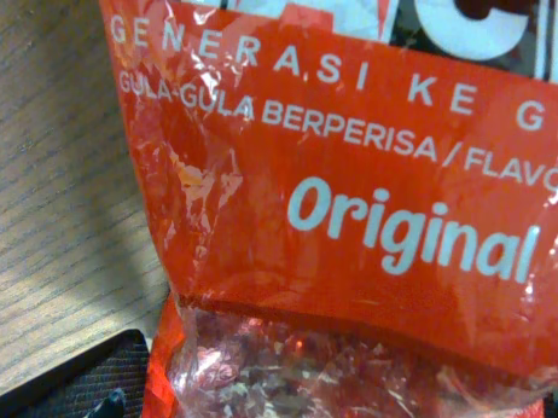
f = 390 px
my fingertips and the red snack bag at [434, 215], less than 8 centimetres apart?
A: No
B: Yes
B: Yes
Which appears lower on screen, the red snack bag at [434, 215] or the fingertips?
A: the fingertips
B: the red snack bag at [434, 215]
A: the fingertips
